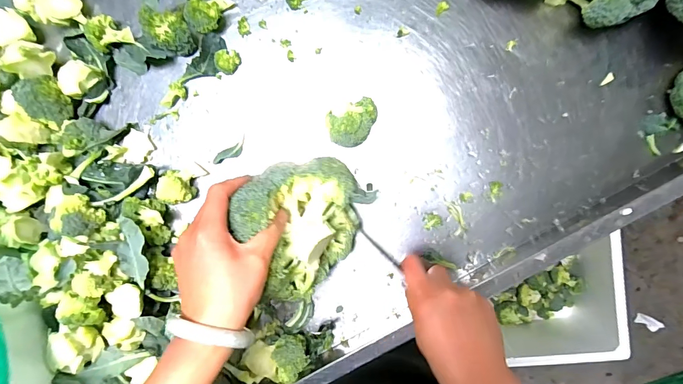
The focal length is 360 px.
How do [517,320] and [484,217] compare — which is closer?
[484,217]

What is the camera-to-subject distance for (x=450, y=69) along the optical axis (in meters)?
0.435

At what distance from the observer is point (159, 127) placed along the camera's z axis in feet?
1.540

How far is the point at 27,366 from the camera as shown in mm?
388

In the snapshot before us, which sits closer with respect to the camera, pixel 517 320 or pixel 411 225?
pixel 411 225

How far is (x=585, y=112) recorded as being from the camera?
42.8cm

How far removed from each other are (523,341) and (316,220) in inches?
40.29

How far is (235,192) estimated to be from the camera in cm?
33.0

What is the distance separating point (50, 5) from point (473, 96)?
0.514 metres

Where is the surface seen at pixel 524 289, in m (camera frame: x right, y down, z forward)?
(0.545, 0.292, 1.084)

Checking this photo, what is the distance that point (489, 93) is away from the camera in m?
0.434

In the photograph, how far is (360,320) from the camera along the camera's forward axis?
46.6 cm

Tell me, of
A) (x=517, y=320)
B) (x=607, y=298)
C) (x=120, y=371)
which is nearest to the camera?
(x=120, y=371)

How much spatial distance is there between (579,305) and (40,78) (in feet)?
4.275

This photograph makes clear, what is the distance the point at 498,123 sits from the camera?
43.4 cm

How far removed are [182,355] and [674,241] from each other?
1.440 metres

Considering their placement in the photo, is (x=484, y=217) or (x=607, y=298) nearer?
(x=484, y=217)

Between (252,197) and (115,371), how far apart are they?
0.287 metres

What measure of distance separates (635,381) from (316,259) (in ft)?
4.434

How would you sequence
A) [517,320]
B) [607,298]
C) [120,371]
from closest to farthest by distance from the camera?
[120,371] < [607,298] < [517,320]

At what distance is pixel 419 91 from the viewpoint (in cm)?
44.2

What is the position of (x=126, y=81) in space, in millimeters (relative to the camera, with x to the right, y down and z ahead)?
(-276, -141, 466)

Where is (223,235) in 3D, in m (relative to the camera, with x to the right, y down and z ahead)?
(-0.097, 0.036, 0.300)
